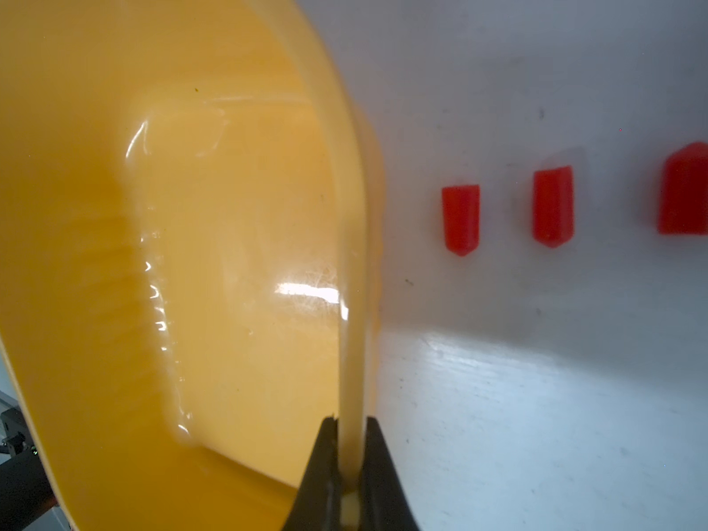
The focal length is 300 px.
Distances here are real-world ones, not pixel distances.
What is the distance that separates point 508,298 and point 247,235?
11.6 cm

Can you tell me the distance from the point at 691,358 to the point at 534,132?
86mm

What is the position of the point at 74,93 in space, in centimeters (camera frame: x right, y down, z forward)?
(-12.4, -7.1, 12.4)

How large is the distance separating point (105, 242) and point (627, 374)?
0.241 meters

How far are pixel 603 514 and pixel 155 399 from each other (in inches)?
9.28

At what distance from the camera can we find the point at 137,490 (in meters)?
0.173

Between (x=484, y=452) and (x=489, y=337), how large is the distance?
52 millimetres

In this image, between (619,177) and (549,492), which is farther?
(549,492)

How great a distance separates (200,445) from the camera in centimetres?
19.5

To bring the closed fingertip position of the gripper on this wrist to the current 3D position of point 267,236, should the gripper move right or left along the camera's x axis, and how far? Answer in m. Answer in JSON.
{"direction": "left", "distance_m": 0.037}

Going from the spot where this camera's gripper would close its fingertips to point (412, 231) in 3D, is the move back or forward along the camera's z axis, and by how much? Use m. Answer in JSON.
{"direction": "forward", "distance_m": 0.028}

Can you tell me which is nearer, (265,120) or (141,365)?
(265,120)

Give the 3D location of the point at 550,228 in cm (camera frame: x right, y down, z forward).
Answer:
(6.5, -1.2, 10.3)

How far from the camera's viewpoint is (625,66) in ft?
0.301

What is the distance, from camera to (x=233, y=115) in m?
0.126

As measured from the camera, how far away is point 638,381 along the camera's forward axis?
11.0cm

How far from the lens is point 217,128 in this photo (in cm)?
13.1

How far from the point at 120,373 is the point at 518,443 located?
0.213m

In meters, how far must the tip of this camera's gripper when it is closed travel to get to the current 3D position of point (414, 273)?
0.064

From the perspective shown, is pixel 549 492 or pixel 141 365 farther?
pixel 141 365

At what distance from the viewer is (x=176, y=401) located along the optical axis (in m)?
0.191

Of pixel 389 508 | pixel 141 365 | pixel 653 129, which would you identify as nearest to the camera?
pixel 389 508

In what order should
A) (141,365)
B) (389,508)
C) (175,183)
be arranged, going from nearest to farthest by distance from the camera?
(389,508), (175,183), (141,365)

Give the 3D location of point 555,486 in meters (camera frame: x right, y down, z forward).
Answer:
(0.084, 0.086, 0.129)

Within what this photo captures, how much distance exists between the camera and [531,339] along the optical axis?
11.8 cm

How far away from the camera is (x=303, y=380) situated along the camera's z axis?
0.151 metres

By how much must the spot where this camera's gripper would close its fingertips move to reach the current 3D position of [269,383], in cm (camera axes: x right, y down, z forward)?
(-4.2, 1.0, 6.5)
